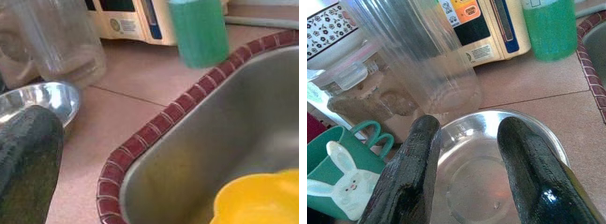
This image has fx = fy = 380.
Does the yellow bowl at (267, 220) sit beyond the 20 cm mark from the camera? (yes/no)

Yes.

depth of the surface at (13, 181)
Answer in cm. No need to be exact.

7 cm.

Quick one: depth of the surface at (116, 14), in cm? No need to be exact.

49 cm.

